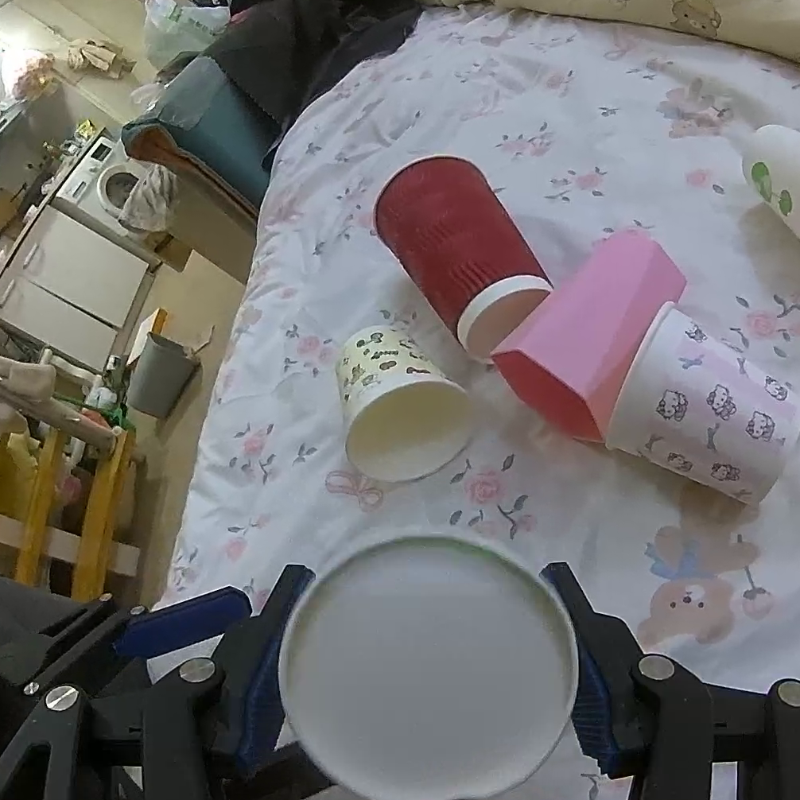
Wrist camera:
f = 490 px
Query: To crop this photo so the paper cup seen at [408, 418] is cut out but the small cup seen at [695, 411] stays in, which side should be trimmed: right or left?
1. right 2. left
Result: 2
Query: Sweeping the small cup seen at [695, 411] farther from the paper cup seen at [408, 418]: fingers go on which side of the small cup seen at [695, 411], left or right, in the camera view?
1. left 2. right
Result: 1
